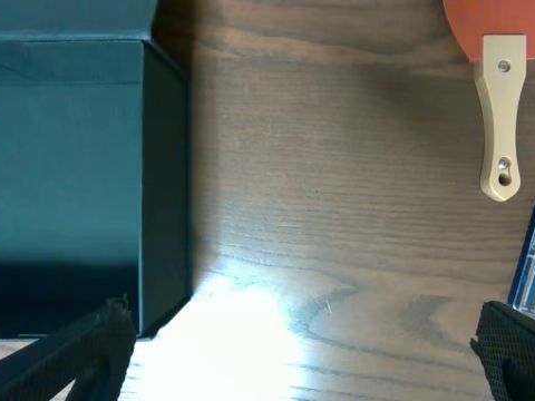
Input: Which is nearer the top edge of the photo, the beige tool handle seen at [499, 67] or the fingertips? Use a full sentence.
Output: The beige tool handle seen at [499, 67] is closer to the top edge than the fingertips.
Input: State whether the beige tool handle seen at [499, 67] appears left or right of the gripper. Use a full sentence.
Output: In this image, the beige tool handle seen at [499, 67] sits on the gripper's right.
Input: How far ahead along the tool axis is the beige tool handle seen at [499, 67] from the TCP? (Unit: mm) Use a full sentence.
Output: For the fingertips to be even with the beige tool handle seen at [499, 67], the arm must advance 225 mm.
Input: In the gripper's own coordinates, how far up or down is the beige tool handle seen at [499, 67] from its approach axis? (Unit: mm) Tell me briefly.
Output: It's 48 mm up in the gripper's frame.
